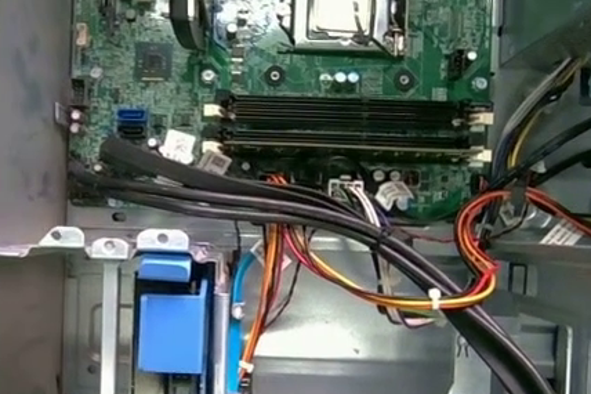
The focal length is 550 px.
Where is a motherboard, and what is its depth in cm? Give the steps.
Location: (307, 42)
Edges: (73, 48), (491, 62)
Apparent size = sqrt((491 - 73)^2 + (62 - 48)^2) = 418 px
Actual size: about 24.4 cm
Distance from the camera = focal length * actual size / apparent size = 550 * 24.4 / 418 = 32.1 cm
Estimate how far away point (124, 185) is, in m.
0.260
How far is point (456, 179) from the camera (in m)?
0.317
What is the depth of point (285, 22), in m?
0.316
